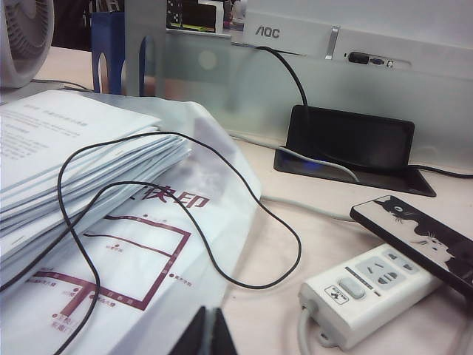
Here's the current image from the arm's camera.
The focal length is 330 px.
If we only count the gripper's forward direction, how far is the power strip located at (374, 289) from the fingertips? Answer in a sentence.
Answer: The approach depth from the fingertips to the power strip located at (374, 289) is about 14.5 centimetres.
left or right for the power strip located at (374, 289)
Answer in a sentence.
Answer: The power strip located at (374, 289) is positioned to the gripper's right.
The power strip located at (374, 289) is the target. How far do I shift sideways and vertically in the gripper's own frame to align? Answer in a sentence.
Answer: The in-plane displacement from the gripper axis to the power strip located at (374, 289) amounts to 12.2 centimetres right and 14.6 centimetres down.
